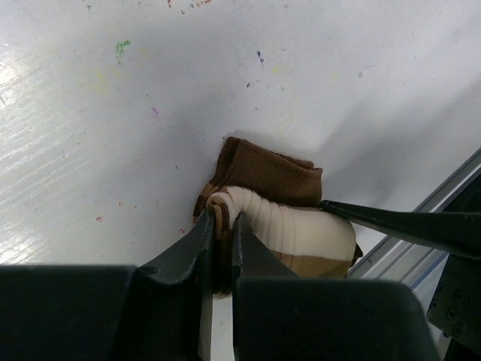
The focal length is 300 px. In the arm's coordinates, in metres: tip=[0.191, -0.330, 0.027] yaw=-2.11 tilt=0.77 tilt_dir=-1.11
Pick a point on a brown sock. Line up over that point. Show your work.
Brown sock: pixel (284, 180)
Spot straight below the gripper: (212, 205)
Gap right in the picture ≈ 0.038 m
Gap up in the picture ≈ 0.014 m
Picture right, in the arm's axes = (cos(yaw), sin(yaw)) = (cos(-2.11), sin(-2.11)) = (-0.513, -0.858)
Picture up, in the arm's axes = (-sin(yaw), cos(yaw)) = (0.858, -0.513)
Move = gap right · picture right + gap up · picture up = 0.038 · (-0.513, -0.858) + 0.014 · (0.858, -0.513) = (-0.007, -0.040) m
Target = tip + move = (0.191, -0.330) + (-0.007, -0.040) = (0.184, -0.370) m
Distance to move = √((-0.007)² + (-0.040)²) = 0.041 m
Lined up before the move (within 0.02 m)? 0.041 ≥ 0.02, so no
